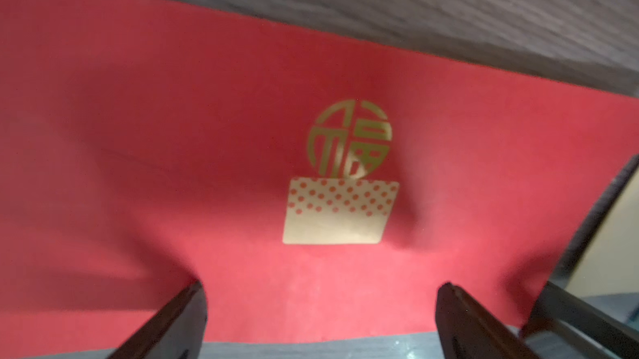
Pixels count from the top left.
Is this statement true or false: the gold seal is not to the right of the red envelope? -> false
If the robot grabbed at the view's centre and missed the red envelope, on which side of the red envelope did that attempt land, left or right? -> right
